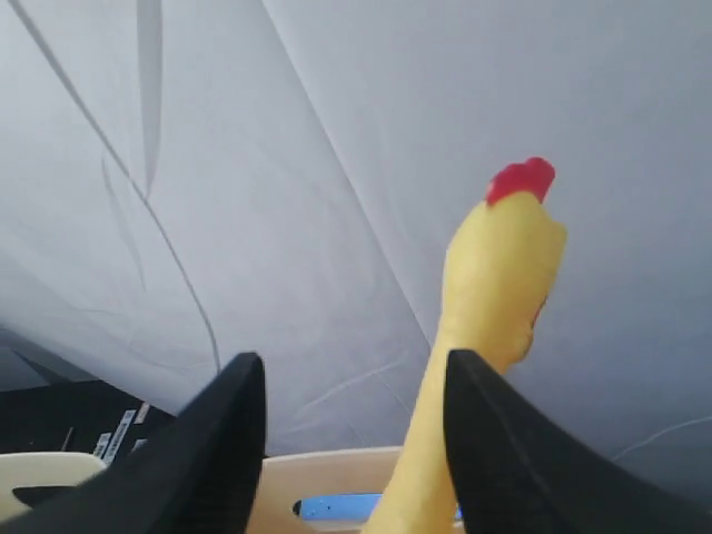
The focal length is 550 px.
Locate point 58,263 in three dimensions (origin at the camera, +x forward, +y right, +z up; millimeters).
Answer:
(465, -249, -16)

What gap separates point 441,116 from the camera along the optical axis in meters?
0.307

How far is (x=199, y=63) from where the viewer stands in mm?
314

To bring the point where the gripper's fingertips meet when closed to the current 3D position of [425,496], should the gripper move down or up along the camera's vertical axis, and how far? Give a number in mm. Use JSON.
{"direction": "down", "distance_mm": 44}

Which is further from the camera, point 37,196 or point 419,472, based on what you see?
point 37,196

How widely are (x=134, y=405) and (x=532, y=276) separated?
0.766 metres

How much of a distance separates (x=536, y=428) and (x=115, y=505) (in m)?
0.059

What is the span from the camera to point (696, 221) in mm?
320

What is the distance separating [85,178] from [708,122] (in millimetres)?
387

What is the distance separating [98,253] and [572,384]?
0.393 metres

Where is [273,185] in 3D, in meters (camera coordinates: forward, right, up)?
(0.364, -0.054, 0.039)

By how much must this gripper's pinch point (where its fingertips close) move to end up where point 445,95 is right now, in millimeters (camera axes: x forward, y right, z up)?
(178, 50, 113)

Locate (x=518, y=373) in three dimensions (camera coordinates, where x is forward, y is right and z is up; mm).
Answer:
(441, 132, -103)

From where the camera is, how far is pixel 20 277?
49.3 cm

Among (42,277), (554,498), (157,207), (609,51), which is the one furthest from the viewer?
(42,277)

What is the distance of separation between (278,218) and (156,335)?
212 mm

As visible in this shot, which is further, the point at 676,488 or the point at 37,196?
the point at 676,488

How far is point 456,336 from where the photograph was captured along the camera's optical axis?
7.02 inches

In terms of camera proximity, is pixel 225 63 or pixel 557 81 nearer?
pixel 557 81

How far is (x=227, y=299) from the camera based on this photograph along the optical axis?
0.456 metres

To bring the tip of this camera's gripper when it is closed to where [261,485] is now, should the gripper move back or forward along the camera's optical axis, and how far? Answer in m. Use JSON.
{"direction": "forward", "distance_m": 0.124}

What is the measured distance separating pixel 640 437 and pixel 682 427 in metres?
0.035

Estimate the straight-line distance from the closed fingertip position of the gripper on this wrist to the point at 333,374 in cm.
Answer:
39.1

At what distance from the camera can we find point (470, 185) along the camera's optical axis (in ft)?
1.097

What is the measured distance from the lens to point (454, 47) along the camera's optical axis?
11.00 inches

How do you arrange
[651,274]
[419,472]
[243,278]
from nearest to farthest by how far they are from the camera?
[419,472] → [651,274] → [243,278]

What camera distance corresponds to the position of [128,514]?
0.205ft
